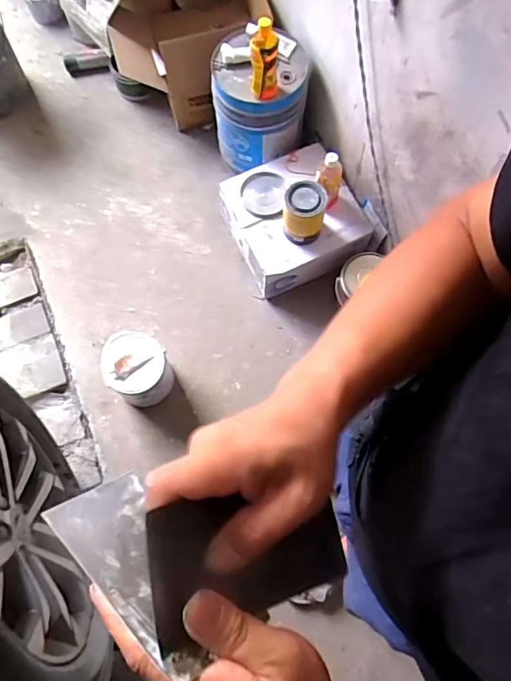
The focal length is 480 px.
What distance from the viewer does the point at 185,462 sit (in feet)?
0.773

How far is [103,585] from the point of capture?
251 millimetres

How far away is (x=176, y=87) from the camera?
1.531 metres

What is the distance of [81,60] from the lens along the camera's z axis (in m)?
1.762

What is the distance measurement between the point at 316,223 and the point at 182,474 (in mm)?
1133

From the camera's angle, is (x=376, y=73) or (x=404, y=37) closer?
(x=404, y=37)

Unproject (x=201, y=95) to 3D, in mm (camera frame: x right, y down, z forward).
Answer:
(-173, -787, 1544)

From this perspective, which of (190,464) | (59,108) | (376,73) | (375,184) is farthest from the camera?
(59,108)

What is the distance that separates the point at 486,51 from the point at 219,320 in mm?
905

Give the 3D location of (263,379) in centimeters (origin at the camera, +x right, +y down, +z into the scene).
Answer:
(2.3, 11.2, 138.2)

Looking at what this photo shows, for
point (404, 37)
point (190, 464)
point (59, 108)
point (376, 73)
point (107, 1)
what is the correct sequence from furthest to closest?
point (59, 108) > point (107, 1) > point (376, 73) > point (404, 37) > point (190, 464)

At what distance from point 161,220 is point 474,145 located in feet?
3.227

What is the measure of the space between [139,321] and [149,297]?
8.3 cm

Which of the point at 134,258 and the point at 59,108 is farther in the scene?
the point at 59,108

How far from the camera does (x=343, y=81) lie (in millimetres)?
1239

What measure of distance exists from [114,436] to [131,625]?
44.79 inches

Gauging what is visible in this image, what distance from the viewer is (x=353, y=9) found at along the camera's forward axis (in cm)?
102.7

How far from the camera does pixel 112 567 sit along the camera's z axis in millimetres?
263

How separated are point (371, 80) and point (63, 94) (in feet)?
3.865

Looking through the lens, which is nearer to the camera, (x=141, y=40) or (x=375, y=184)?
(x=375, y=184)

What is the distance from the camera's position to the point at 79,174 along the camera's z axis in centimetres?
164.7

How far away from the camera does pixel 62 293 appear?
4.814 ft

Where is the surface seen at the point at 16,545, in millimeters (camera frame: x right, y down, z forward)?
(-447, 383, 899)
